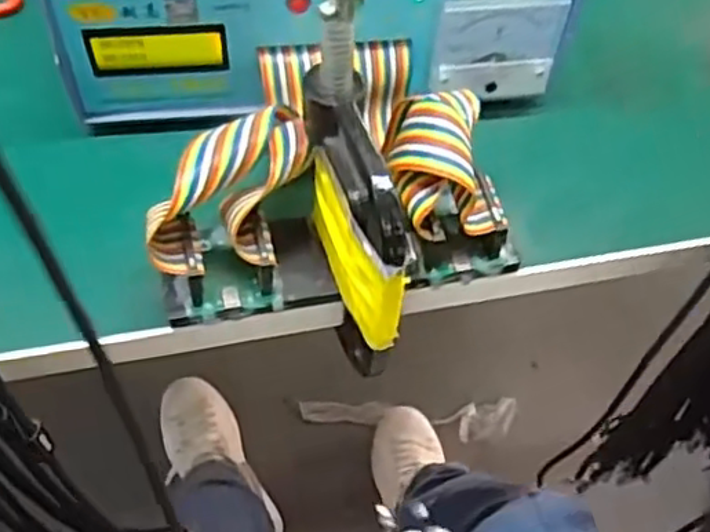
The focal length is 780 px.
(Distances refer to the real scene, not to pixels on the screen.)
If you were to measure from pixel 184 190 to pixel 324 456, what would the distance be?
34.51 inches

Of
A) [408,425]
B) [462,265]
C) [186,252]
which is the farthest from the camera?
[408,425]

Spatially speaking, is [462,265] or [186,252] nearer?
[186,252]

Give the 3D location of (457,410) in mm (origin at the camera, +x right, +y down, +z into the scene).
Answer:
(160, 228, 1209)

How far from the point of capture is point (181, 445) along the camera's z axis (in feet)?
3.413

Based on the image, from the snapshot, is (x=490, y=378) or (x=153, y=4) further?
(x=490, y=378)

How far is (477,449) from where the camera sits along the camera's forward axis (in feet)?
3.597

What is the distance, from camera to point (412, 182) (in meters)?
0.358

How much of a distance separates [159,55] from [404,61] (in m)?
0.123

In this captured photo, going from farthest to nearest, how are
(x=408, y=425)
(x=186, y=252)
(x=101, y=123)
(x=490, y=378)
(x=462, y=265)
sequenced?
(x=490, y=378), (x=408, y=425), (x=101, y=123), (x=462, y=265), (x=186, y=252)

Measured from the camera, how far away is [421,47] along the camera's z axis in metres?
0.416

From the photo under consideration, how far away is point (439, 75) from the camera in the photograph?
0.423 metres

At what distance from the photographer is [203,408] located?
106.6cm

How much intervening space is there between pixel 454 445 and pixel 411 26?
798mm

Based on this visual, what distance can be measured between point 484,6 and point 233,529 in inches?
27.57

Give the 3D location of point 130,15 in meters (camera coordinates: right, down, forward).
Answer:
(-0.104, -0.114, 0.381)

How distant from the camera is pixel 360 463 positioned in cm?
113.8

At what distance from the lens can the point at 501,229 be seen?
364 mm

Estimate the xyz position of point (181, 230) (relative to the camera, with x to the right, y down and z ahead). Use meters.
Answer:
(-0.077, -0.014, 0.352)

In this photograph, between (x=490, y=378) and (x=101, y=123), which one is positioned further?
(x=490, y=378)

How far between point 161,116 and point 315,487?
0.807 meters

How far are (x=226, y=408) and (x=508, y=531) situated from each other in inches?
23.03

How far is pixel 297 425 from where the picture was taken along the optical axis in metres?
1.156
